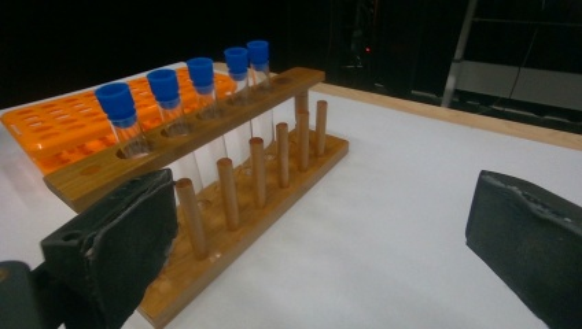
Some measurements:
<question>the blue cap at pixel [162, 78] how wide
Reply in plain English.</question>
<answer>I'd put it at 0.6 inches.</answer>
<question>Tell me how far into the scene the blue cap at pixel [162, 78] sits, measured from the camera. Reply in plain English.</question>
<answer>Depth: 6.8 inches.</answer>
